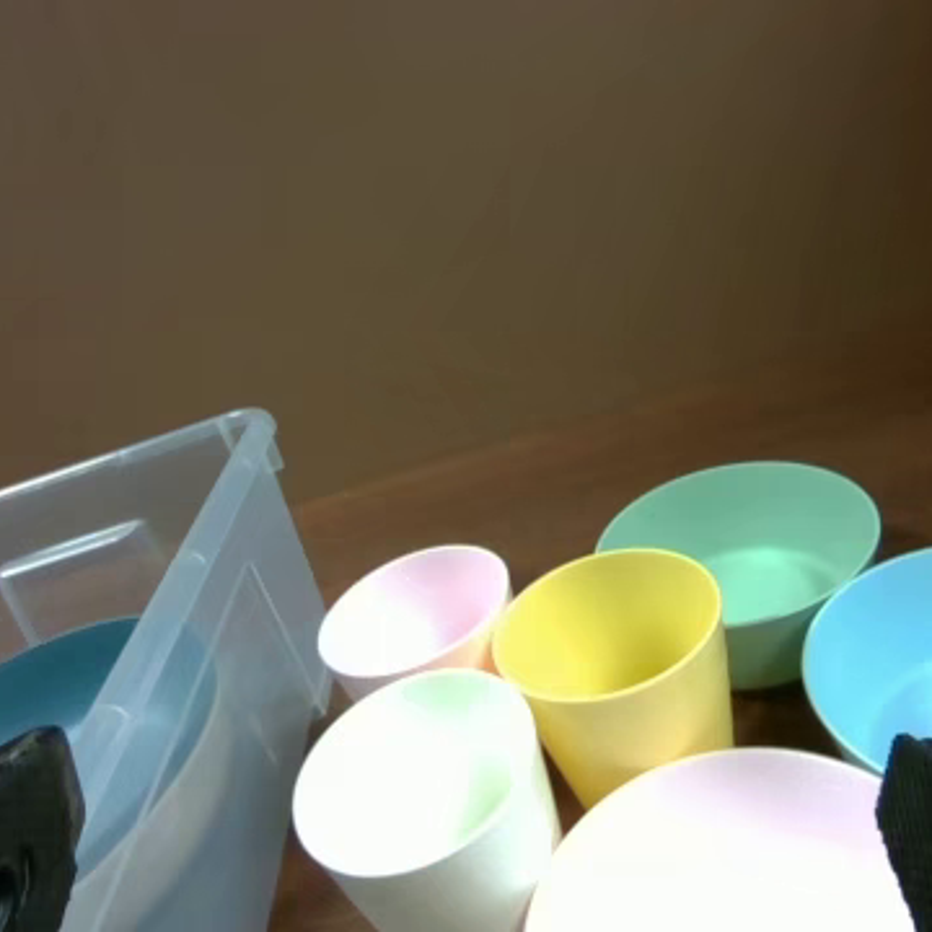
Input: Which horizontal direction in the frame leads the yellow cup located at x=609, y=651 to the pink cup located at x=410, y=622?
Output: Left
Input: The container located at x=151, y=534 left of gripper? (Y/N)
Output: Y
